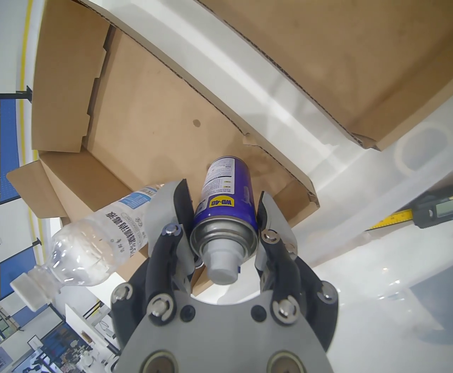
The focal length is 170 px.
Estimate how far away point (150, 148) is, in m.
0.238
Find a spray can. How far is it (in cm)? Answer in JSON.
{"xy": [224, 237], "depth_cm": 10.1}
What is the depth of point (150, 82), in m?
0.200
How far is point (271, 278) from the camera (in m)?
0.077
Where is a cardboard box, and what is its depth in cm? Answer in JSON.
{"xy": [375, 65], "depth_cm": 12.9}
